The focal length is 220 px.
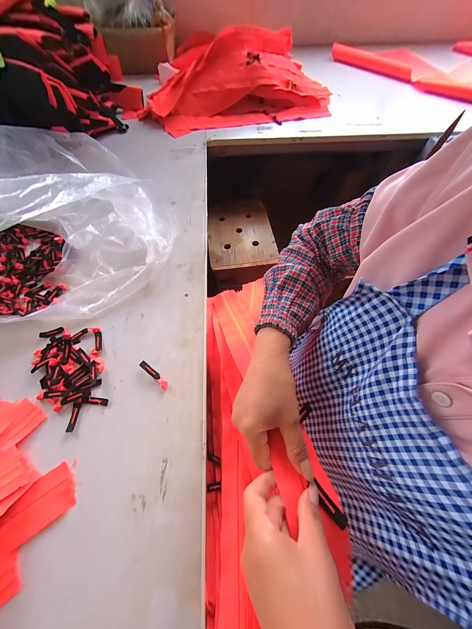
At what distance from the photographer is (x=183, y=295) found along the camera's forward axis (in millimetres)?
485

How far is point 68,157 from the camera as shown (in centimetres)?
64.4

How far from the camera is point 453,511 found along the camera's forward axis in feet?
0.504

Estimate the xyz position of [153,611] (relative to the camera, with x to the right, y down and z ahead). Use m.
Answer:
(-0.106, 0.380, 0.279)

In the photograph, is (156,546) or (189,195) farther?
(189,195)

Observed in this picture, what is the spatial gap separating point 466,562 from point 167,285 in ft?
1.744

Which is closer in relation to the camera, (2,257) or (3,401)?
(3,401)

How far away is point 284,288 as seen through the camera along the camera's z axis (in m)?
0.296

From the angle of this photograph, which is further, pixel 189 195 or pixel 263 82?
pixel 263 82

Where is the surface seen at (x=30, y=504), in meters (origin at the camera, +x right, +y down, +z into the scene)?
(-0.304, 0.281, 0.323)

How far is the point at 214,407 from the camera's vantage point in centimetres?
42.5

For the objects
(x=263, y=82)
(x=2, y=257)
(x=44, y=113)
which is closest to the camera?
(x=2, y=257)

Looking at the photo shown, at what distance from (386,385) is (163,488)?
1.137 ft

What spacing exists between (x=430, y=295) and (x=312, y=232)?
0.575 feet

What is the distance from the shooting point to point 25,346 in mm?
435

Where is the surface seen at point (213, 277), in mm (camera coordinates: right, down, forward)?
(-83, -135, 792)

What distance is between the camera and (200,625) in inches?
10.55

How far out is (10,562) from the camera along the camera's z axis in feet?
0.975

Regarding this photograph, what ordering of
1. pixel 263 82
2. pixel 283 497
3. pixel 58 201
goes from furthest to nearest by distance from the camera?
pixel 263 82, pixel 58 201, pixel 283 497

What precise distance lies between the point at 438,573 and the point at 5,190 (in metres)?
0.799

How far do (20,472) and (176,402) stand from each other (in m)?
0.244

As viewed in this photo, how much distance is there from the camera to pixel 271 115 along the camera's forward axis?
2.834 feet

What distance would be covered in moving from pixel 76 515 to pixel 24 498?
0.086 metres
